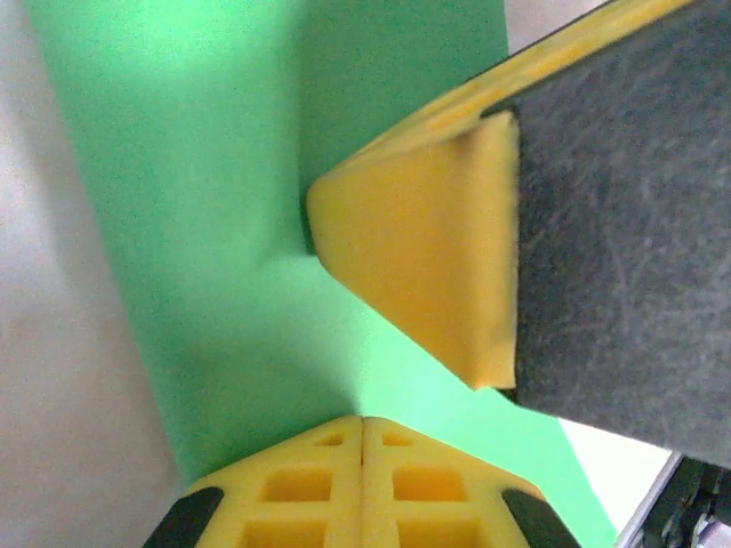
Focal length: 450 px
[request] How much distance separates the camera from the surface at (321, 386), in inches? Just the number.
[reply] 3.4
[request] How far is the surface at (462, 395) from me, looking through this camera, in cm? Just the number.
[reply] 11.6
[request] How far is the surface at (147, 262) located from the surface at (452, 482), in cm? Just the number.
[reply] 5.7
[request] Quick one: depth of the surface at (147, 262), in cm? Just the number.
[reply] 6.2
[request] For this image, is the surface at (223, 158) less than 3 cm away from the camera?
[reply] No
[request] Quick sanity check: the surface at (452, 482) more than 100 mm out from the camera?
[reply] No
